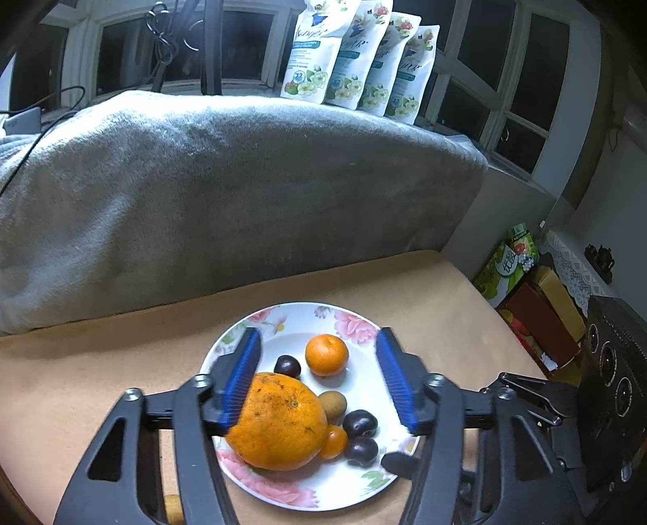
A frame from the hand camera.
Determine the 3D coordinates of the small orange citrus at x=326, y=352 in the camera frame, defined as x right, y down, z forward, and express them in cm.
[0.7, 6.7, 19.1]

